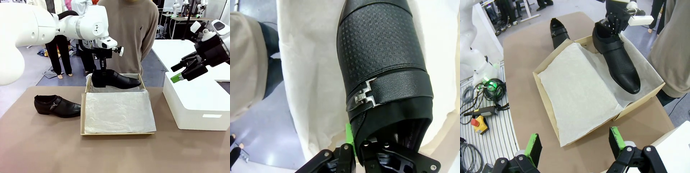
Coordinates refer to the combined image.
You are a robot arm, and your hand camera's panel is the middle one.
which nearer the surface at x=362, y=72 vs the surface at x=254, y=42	The surface at x=362, y=72.
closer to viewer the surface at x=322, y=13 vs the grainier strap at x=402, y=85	The grainier strap at x=402, y=85.
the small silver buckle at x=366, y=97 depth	10.3 cm.
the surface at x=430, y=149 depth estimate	21.0 cm.
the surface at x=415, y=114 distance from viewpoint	8.8 cm.
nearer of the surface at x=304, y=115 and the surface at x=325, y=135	The surface at x=304, y=115.
